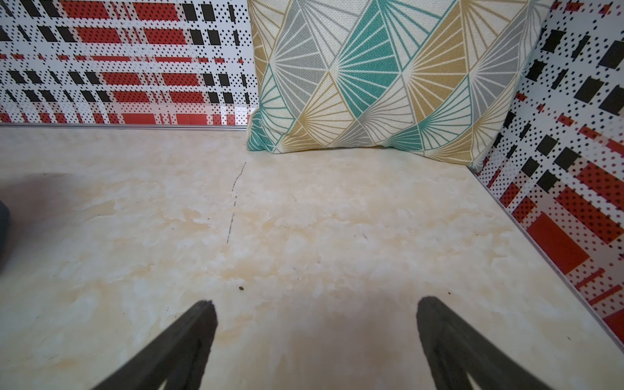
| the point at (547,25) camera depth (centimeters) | 30.1 |
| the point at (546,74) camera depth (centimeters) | 30.2 |
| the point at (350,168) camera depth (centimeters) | 34.7 |
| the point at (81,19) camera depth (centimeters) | 36.4 |
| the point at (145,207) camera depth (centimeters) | 28.1 |
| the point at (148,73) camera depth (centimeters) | 41.3 |
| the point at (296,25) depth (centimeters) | 26.1 |
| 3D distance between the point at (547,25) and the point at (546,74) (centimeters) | 6.4 |
